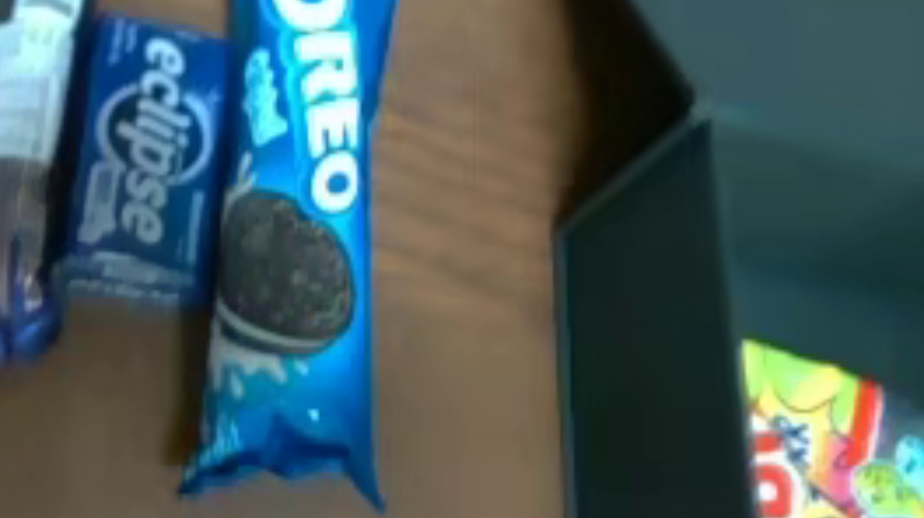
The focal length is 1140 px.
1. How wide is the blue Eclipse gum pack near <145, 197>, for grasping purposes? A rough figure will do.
4 centimetres
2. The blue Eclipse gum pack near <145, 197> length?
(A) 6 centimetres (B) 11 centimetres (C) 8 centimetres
C
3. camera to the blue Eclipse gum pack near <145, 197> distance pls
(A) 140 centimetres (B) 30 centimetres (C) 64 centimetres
B
